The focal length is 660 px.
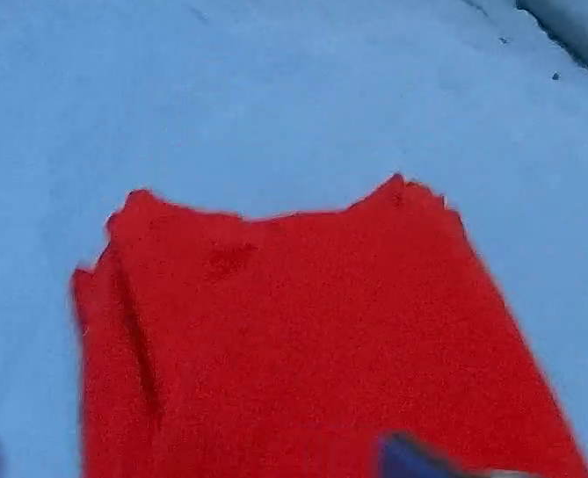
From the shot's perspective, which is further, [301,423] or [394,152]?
[394,152]

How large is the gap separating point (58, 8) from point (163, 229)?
41.0cm

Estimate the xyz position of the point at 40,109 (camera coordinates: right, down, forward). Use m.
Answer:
(-0.180, -0.097, 0.440)

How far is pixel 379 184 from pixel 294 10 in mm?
403

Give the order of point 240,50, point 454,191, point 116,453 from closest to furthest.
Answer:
1. point 116,453
2. point 454,191
3. point 240,50

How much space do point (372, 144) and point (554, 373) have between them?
245 millimetres

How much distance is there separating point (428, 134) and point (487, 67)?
295 mm

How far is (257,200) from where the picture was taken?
410 millimetres

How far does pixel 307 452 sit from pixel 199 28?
0.52 meters

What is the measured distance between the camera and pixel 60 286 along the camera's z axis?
1.000 feet

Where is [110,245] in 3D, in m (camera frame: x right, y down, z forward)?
(-0.095, 0.003, 0.329)

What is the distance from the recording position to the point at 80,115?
44.5 centimetres

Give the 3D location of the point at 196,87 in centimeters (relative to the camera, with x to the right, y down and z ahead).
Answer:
(-7.9, -12.7, 53.0)

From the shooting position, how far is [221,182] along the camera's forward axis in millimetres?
418

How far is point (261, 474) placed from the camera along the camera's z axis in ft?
0.77

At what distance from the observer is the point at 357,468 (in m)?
0.25

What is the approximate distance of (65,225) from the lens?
1.130 ft

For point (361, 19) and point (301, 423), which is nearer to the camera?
point (301, 423)

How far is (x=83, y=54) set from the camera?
53.5cm

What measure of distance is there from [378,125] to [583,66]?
0.61 meters

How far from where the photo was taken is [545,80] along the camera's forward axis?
0.84 meters

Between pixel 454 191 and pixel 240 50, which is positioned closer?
pixel 454 191

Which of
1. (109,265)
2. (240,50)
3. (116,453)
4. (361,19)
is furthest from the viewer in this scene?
(361,19)
